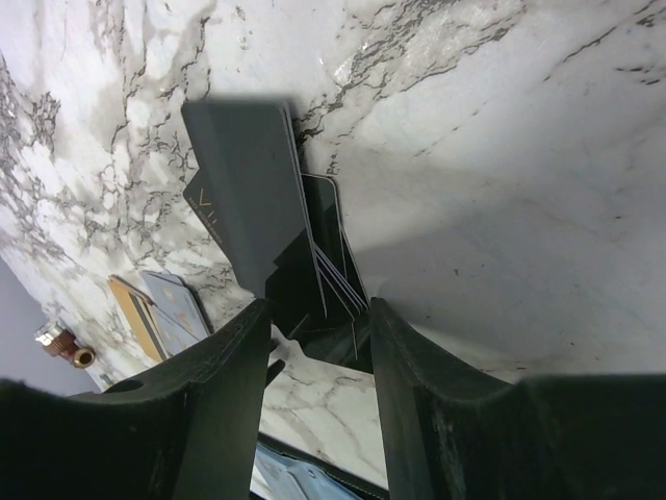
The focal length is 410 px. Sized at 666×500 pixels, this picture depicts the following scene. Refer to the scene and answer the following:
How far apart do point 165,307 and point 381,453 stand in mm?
170

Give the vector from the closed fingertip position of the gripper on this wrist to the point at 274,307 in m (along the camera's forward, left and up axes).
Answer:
(0.041, 0.023, -0.006)

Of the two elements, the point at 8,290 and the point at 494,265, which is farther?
the point at 8,290

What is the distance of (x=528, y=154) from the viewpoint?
0.094 metres

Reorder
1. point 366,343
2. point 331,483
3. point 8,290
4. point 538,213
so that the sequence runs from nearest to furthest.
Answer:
1. point 538,213
2. point 366,343
3. point 331,483
4. point 8,290

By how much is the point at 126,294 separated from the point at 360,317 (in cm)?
23.4

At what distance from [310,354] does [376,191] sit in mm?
104

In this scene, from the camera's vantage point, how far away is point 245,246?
0.181 metres

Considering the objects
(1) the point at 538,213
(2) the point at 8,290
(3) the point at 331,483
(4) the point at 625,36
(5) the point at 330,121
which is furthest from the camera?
(2) the point at 8,290

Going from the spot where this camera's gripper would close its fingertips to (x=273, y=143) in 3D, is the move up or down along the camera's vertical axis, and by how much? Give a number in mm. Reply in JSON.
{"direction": "up", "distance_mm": 56}

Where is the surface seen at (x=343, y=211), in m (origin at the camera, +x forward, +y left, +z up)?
(0.138, -0.003, 0.014)

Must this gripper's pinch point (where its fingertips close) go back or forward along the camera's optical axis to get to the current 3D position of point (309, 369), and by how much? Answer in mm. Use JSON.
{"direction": "forward", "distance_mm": 61}

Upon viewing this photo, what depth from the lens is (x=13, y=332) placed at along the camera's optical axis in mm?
676

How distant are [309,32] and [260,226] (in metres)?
0.076

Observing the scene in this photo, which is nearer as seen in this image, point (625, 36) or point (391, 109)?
point (625, 36)

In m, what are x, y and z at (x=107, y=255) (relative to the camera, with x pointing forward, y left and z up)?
(0.314, 0.177, -0.003)

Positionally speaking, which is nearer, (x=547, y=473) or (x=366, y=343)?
(x=547, y=473)

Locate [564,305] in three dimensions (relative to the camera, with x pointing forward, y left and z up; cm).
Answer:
(10.7, -6.1, -1.4)

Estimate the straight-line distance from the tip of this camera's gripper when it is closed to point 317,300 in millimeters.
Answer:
17

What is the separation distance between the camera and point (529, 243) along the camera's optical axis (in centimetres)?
10.4

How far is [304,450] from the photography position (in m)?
0.274

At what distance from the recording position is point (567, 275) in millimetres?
103

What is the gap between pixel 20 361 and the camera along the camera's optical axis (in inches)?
26.81

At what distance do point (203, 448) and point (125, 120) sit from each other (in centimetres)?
17.7

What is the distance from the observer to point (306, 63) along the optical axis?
0.386 ft

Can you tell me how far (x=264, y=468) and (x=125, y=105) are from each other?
0.857ft

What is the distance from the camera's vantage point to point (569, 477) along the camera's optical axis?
0.095 feet
